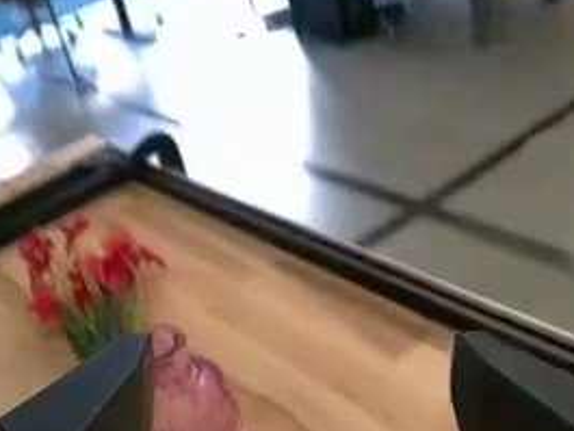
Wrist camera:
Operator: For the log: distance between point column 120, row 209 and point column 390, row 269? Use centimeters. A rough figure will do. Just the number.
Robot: 35
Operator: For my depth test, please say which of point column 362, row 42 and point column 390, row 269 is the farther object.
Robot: point column 362, row 42
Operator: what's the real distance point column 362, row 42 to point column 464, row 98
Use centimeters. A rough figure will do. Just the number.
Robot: 98
